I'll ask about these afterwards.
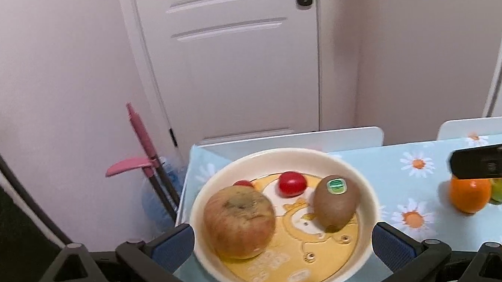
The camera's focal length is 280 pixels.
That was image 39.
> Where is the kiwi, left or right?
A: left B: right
B
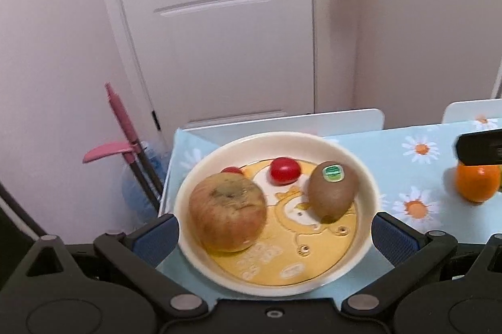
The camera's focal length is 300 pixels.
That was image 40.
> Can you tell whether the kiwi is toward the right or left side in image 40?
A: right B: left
A
